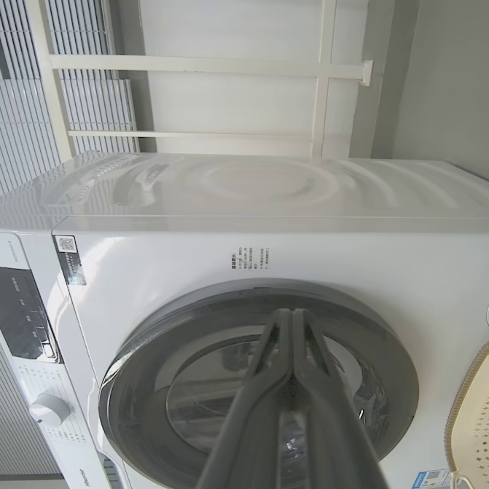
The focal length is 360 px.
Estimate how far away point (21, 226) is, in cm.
40.7
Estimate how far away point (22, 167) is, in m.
1.128
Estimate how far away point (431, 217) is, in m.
0.472
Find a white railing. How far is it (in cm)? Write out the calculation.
Pixel: (323, 70)
Endpoints: (42, 80), (369, 80)
Size in the image = 369 - 42 = 327 px
True size ~ 90.3 cm
Distance from the camera = focal length * true size / size in the image = 360 * 90.3 / 327 = 99.4 cm
